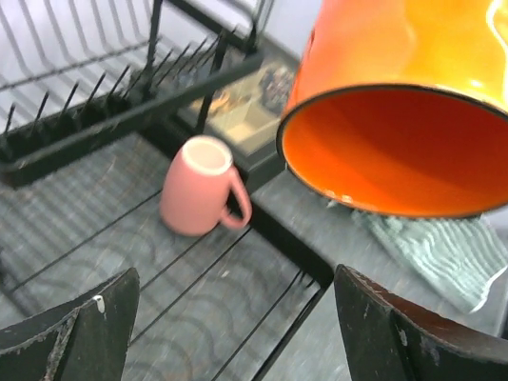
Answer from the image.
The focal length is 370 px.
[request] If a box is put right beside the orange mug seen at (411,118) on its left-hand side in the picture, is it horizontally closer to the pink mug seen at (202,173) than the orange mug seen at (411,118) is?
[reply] yes
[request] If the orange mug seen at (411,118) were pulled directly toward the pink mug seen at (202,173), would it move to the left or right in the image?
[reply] left
